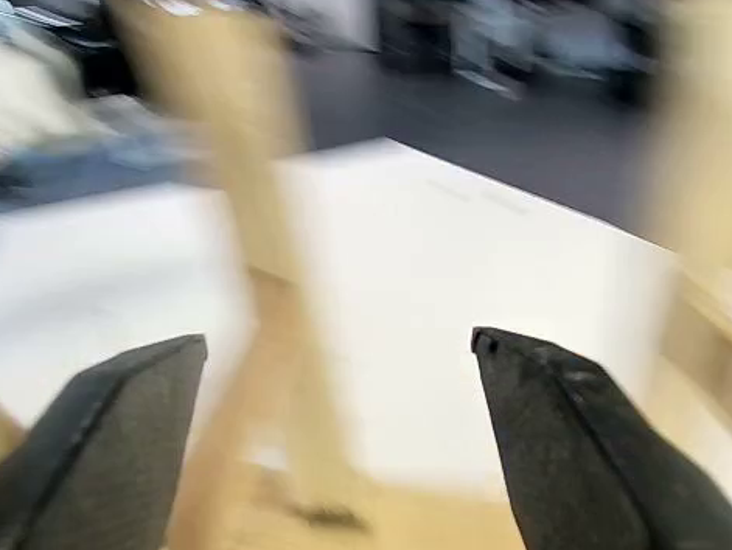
How far is the surface at (569,434) from where the picture was taken? (Unit: inches) 2.5
What's the camera's distance to the surface at (90,396)? (Unit: inches) 2.6
How far apart are the surface at (90,396) and the surface at (103,533) in real space, point to point? (Unit: inches) 0.7
Measure the straight-line distance from the surface at (695,330) to the surface at (89,519). (Unit: inches) 6.8
